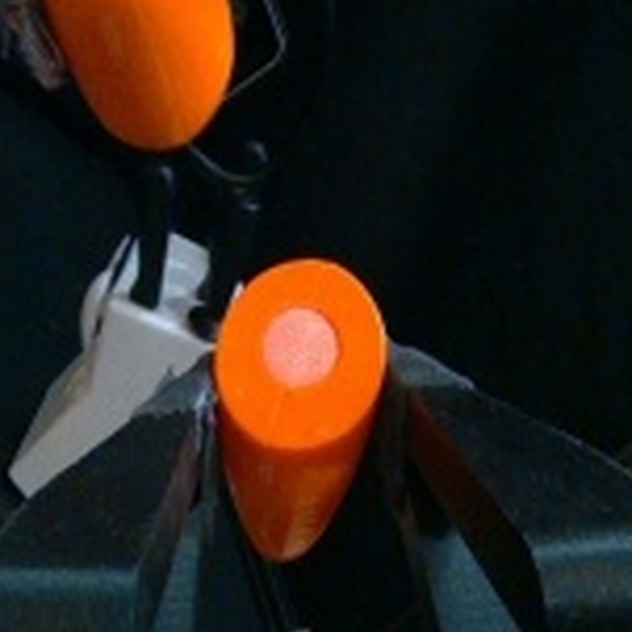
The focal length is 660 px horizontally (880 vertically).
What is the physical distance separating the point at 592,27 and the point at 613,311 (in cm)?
16.3

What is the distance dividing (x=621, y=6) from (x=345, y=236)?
240 millimetres

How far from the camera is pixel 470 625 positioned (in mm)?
111

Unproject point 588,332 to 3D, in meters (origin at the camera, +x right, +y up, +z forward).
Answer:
(0.187, -0.009, 0.471)

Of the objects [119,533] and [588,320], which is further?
[588,320]

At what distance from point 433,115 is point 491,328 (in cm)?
14.0

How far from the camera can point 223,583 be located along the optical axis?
0.475m

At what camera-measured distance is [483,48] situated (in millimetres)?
534

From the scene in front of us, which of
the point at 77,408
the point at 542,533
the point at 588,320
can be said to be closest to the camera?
the point at 542,533

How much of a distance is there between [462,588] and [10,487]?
29.0 centimetres

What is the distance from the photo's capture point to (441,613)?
0.112m

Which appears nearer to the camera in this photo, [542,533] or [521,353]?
[542,533]

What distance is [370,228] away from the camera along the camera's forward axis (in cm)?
54.8

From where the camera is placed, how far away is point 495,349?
0.493 m

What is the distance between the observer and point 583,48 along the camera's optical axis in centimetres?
50.4

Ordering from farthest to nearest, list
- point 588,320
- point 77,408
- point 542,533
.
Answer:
point 588,320
point 77,408
point 542,533

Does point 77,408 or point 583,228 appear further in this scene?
point 583,228

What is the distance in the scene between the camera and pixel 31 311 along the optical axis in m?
0.427

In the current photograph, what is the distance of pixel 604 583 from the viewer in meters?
0.074

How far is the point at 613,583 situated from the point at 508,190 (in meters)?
0.457

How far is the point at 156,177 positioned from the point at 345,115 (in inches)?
11.75

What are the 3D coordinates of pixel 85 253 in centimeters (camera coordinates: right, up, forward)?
(-19.3, 3.9, 53.7)

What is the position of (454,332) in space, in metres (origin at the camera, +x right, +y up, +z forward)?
(0.103, -0.009, 0.508)
